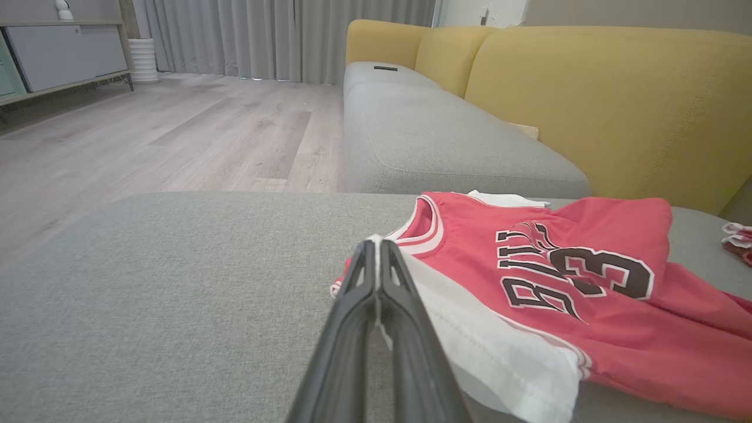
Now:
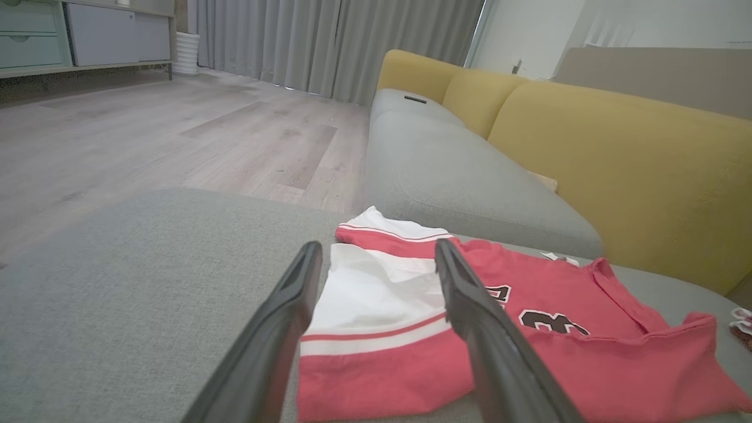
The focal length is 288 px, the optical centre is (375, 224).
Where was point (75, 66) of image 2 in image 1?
[29, 92]
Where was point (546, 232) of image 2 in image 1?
[530, 180]
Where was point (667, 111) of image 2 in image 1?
[639, 35]
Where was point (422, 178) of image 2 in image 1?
[397, 145]
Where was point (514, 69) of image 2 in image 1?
[483, 20]
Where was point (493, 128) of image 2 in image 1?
[468, 85]
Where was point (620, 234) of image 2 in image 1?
[605, 170]
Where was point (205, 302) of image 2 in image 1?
[169, 301]
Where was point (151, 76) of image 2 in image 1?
[112, 90]
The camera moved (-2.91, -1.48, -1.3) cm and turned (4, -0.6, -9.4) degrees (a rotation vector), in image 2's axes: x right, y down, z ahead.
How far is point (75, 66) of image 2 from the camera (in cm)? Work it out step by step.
Same point in image 1: (29, 92)
Lens distortion: too large to triangulate
Depth by eye ~ 149.5 cm
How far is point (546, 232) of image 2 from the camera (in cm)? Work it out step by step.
Same point in image 1: (530, 180)
Lens distortion: small
Corrected for the turn = (530, 180) rotated by (-4, 0.6, 9.4) degrees = (537, 226)
Disparity in x = 537 - 546 = -9 px, too small to triangulate
Depth by eye ~ 65.2 cm
